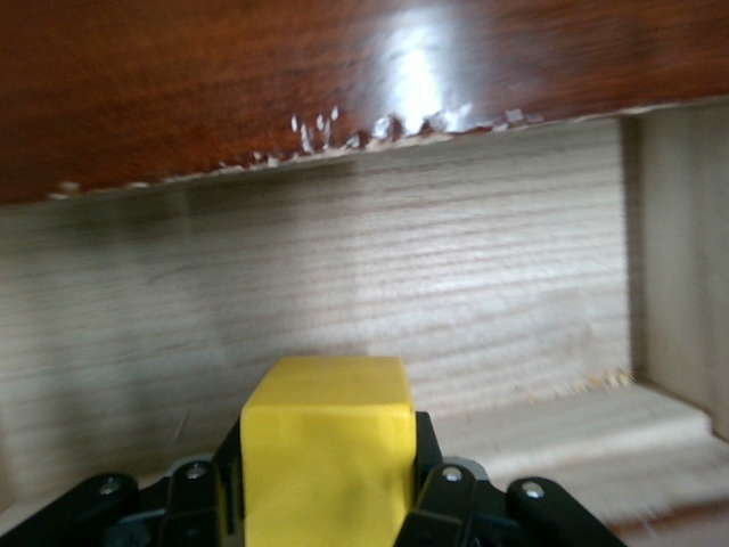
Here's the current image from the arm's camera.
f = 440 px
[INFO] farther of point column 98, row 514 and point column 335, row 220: point column 335, row 220
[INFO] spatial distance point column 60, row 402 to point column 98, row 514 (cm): 11.4
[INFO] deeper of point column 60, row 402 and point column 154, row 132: point column 60, row 402
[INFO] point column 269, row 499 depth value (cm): 12.2
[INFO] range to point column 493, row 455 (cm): 18.2
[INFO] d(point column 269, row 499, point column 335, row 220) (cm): 11.2
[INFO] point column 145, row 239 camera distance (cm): 18.4
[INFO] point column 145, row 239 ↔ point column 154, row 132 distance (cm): 9.7
